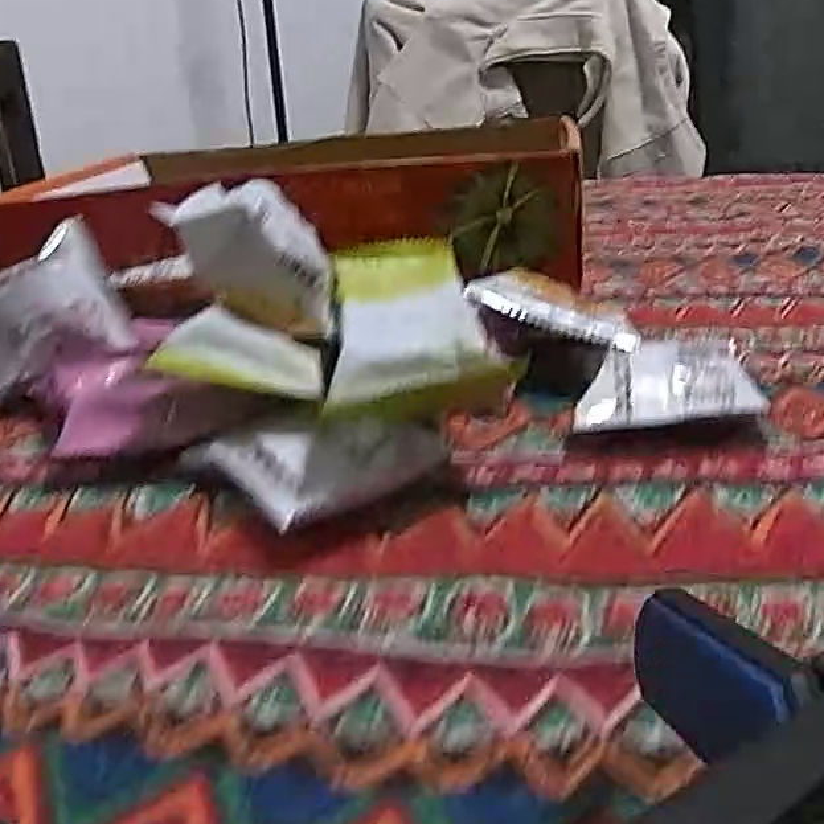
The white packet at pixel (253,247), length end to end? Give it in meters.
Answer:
0.063 m
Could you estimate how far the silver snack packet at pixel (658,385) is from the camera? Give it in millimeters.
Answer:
300 mm
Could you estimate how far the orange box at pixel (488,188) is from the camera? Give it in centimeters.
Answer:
46.6 cm
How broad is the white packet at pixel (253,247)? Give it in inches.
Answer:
1.6 in
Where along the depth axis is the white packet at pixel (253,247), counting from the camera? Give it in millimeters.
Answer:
321 mm
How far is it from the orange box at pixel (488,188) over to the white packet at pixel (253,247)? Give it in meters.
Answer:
0.184 m
